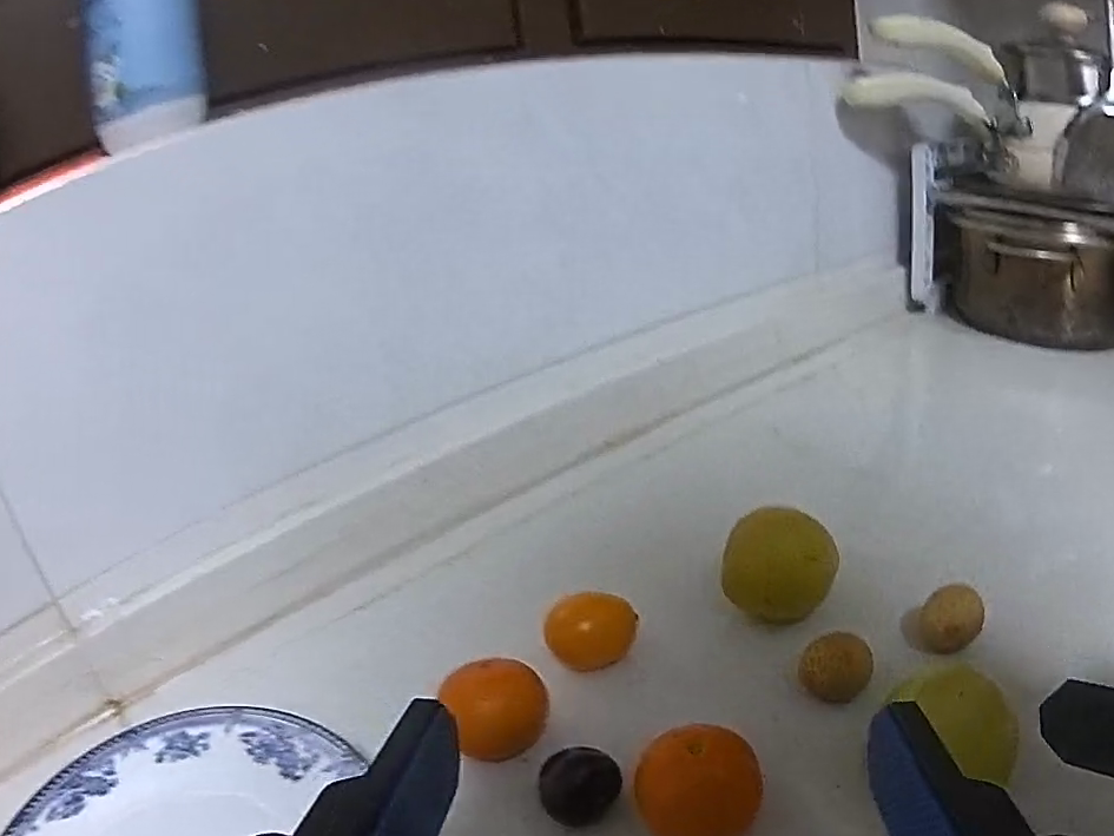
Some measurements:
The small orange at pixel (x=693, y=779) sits 20.8 cm from the camera.
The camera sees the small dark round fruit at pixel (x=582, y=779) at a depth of 22.6 cm.
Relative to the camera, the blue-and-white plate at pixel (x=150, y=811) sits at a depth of 22.9 cm.
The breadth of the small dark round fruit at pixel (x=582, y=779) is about 2.6 cm.
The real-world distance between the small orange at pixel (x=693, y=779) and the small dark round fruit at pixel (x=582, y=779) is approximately 4.0 cm.
